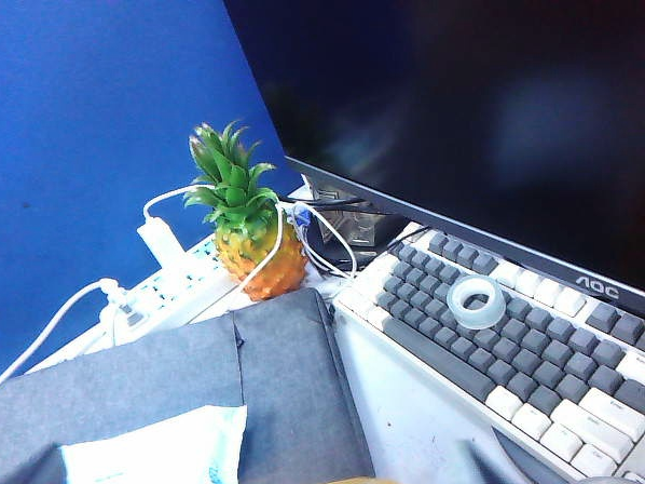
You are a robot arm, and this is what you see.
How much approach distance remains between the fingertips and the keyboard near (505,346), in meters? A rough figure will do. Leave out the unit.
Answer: 0.25
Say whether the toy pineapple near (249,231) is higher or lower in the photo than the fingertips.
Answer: Higher
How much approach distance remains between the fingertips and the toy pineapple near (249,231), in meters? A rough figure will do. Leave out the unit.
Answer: 0.41
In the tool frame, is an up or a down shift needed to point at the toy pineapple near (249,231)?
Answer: down
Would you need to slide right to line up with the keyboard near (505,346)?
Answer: Yes
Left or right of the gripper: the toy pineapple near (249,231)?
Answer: left
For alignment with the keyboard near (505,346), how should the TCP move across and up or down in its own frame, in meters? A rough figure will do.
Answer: 0.17 right, then 0.20 down
